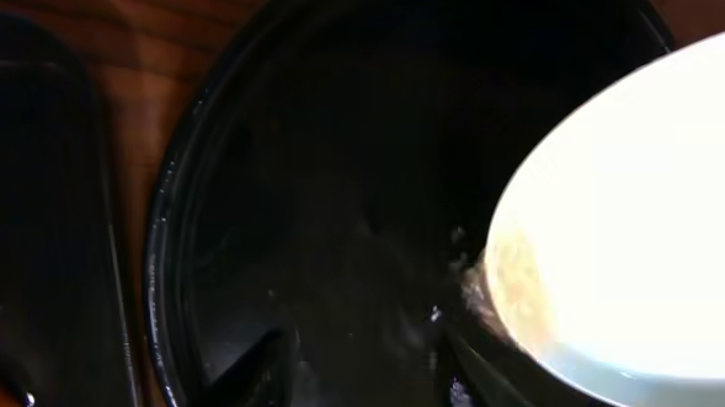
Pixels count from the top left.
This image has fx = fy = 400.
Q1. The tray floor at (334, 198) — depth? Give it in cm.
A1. 20.9

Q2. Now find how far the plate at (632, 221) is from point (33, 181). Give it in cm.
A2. 26.5

